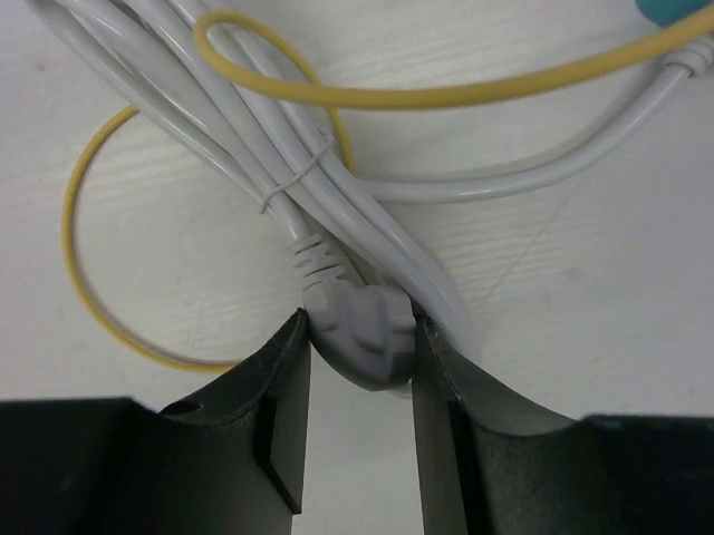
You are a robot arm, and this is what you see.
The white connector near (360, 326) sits 1.2 centimetres from the gripper's fingertips.
